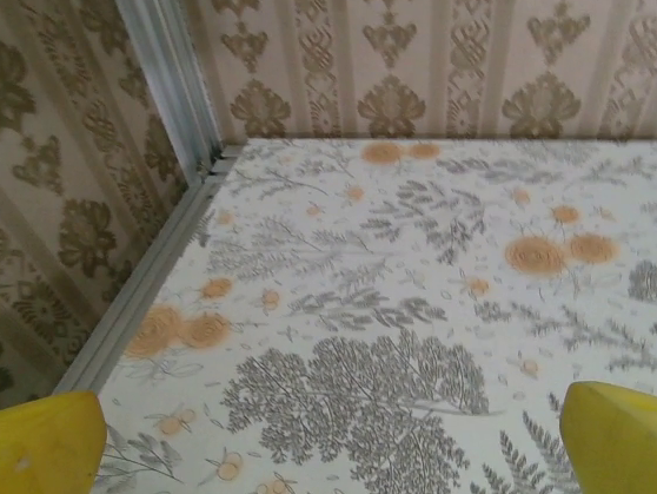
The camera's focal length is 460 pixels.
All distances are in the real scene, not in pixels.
The vector from the spot at (583, 289) to the spot at (310, 374) has a length of 19.1 cm.
The segment joining the spot at (115, 149) and the spot at (174, 483) has a length of 29.6 cm.
As far as I can tell, the spot at (583, 289) is 30.9 cm from the camera.
The spot at (555, 248) and the spot at (465, 259) sit about 6.6 cm from each other.
Along the optical axis, the spot at (555, 248) is offset behind the spot at (310, 374) by 5.1 cm.
Weighing the spot at (115, 149) against the spot at (174, 483) for camera distance, the nearer is the spot at (174, 483).
